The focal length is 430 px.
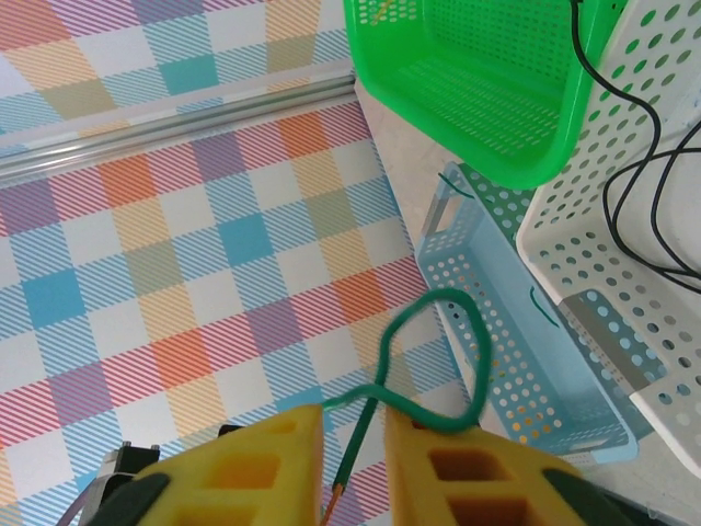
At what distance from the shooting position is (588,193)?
1.125 feet

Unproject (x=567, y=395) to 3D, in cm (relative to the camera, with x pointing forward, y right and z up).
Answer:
(49.8, 25.9, -15.2)

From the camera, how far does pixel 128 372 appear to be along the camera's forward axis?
761 millimetres

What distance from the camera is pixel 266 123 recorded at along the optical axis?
0.873 m

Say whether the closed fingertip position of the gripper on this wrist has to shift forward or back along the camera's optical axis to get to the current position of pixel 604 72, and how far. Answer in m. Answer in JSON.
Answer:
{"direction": "forward", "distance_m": 0.148}

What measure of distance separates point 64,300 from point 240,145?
0.432 metres

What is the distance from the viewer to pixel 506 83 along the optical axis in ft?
1.368

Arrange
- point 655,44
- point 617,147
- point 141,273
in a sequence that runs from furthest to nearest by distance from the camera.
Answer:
point 141,273 → point 617,147 → point 655,44

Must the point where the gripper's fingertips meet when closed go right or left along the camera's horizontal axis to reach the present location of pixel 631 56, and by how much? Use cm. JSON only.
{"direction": "right", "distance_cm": 16.0}

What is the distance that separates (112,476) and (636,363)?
354 millimetres

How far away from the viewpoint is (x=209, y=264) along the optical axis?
811 mm

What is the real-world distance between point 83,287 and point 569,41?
811mm

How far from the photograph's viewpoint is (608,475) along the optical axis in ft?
1.577

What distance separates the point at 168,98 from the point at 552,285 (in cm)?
70.6

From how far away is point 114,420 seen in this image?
2.449 ft

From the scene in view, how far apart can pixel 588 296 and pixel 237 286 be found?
619 millimetres

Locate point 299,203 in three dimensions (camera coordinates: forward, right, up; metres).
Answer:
(0.858, -0.091, 0.122)

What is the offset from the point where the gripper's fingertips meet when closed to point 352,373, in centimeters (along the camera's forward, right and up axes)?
(72.8, 1.1, -17.2)

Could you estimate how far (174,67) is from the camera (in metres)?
0.684

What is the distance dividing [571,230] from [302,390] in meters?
0.576

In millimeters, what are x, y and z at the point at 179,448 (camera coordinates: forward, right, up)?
(756, -294, -326)

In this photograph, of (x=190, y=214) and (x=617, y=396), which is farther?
(x=190, y=214)

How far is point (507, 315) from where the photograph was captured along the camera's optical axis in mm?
563

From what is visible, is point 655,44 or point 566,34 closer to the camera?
point 655,44

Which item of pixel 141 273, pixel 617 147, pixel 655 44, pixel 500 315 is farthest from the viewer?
pixel 141 273

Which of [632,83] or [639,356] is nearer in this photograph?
[632,83]

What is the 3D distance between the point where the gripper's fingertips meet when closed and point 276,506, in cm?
3.8
